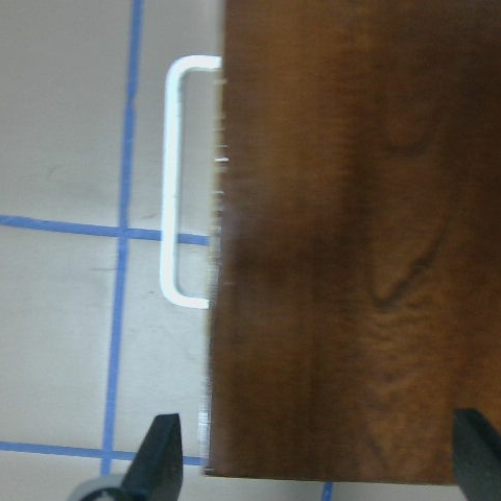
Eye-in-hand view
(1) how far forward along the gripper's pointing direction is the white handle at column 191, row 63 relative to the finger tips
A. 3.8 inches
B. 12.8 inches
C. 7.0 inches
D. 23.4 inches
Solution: B.
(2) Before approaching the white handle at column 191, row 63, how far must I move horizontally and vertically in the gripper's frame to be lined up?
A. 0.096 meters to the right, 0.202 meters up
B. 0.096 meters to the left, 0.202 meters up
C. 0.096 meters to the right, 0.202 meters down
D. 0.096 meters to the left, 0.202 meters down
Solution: B.
